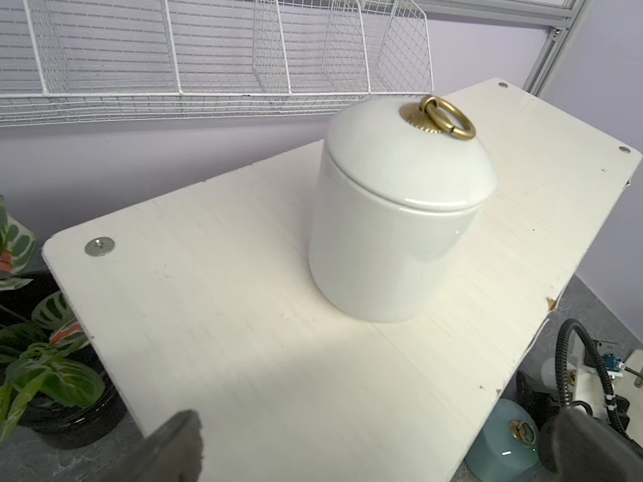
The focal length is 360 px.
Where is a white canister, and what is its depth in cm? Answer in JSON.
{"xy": [406, 171], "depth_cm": 13.1}
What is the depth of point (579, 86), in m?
0.757
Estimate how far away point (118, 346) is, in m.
0.147
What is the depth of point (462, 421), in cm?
15.6
